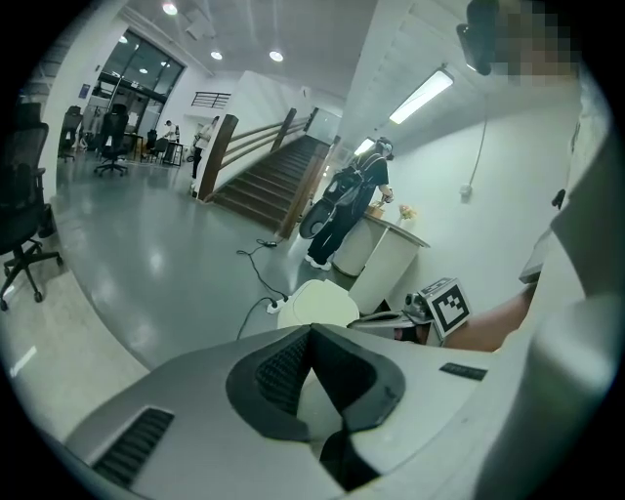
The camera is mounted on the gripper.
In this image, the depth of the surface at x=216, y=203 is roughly 201.8 centimetres.
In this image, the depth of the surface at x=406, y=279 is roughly 127.4 centimetres.
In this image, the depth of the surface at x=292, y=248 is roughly 180.7 centimetres.
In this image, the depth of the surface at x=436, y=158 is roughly 132.6 centimetres.
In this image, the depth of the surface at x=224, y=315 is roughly 64.9 centimetres.
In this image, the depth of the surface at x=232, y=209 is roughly 205.1 centimetres.
